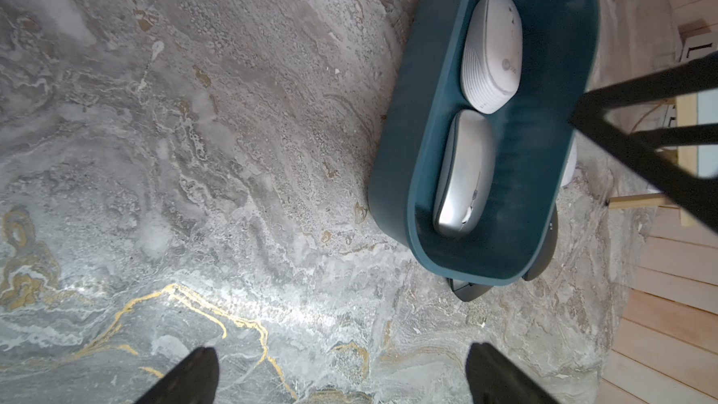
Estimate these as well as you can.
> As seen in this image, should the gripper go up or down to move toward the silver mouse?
Up
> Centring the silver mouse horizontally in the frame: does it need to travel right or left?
Left
